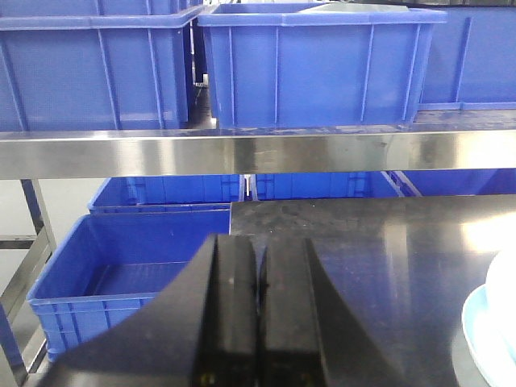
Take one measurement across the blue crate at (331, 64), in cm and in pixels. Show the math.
Real size ≈ 32.4 cm
Edge pixels: (207, 66), (425, 64)
Size in the image = √((425 − 207)² + (66 − 64)²) = 218 px
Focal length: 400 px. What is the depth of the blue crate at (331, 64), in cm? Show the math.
Distance from the camera = focal length × real size ÷ size in the image = 400 × 32.4 ÷ 218 = 59.4 cm
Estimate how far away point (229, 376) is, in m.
0.08
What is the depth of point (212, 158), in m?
0.57
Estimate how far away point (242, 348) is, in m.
0.08
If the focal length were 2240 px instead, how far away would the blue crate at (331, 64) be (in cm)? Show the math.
Distance from the camera = focal length × real size ÷ size in the image = 2240 × 32.4 ÷ 218 = 332.9 cm
